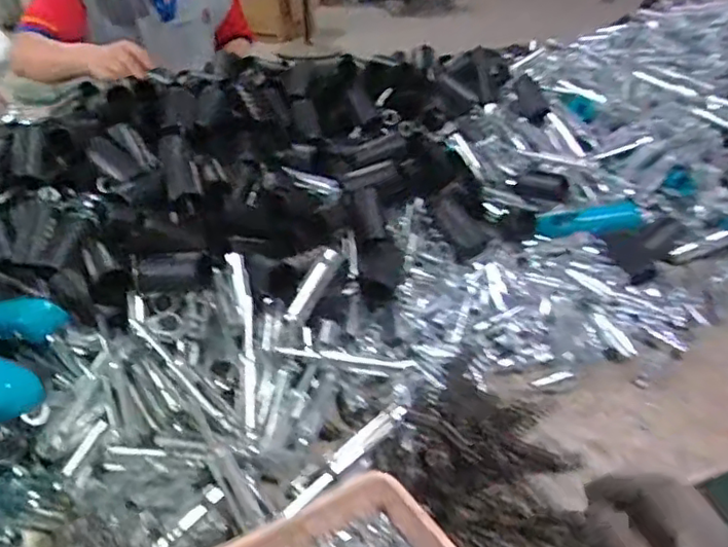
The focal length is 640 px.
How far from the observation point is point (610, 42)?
1.046 meters

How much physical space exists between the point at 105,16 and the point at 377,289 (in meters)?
1.190

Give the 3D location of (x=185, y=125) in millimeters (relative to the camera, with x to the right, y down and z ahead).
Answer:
(-207, -171, 738)

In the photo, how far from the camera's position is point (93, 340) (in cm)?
54.4

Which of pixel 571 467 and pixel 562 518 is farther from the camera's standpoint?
pixel 571 467

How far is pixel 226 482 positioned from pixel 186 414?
82mm

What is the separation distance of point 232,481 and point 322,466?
6.8 cm

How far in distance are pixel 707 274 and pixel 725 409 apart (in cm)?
23.1

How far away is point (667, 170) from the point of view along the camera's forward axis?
0.838m

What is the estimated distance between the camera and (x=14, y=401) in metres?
0.440

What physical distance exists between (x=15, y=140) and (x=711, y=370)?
73.5cm

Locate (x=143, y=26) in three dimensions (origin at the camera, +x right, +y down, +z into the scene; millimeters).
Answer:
(-529, -594, 1527)

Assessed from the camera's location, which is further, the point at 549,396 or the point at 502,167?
the point at 502,167

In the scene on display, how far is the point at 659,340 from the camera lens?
631 millimetres

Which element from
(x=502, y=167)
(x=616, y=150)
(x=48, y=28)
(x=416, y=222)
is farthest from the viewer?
(x=48, y=28)

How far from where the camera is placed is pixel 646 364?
0.609m

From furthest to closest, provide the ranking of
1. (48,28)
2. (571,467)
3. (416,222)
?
(48,28) → (416,222) → (571,467)

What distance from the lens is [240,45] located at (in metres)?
1.853

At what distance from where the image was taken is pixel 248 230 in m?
0.659

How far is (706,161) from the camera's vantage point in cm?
83.5

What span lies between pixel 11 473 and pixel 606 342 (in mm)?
528

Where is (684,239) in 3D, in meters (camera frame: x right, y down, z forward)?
(0.396, -0.043, 0.787)

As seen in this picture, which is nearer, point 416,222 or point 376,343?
point 376,343
